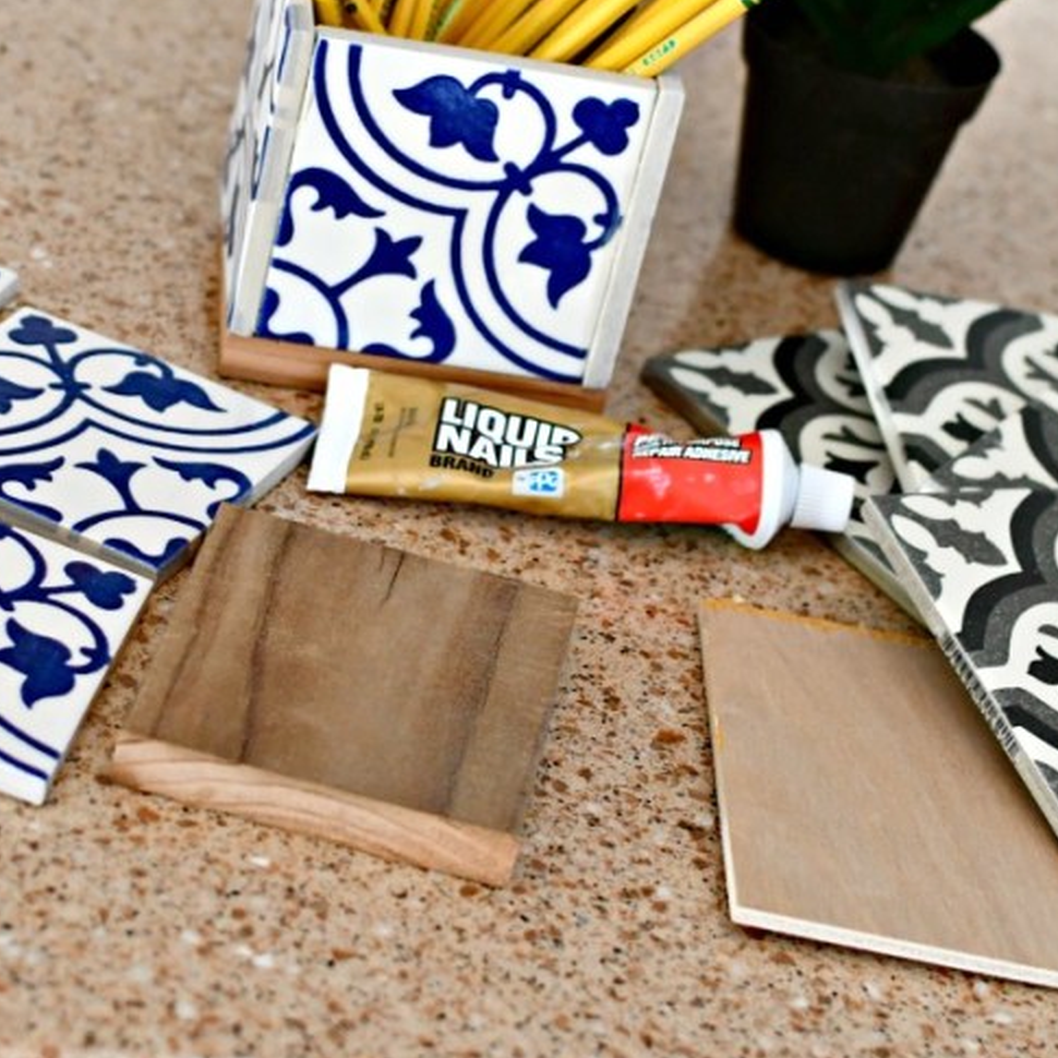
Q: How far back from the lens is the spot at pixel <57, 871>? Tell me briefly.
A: The spot at pixel <57, 871> lies at roughly 0.726 m from the camera.
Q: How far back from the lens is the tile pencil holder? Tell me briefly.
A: The tile pencil holder lies at roughly 0.863 m from the camera.
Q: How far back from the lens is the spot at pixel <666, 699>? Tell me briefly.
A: The spot at pixel <666, 699> lies at roughly 0.813 m from the camera.
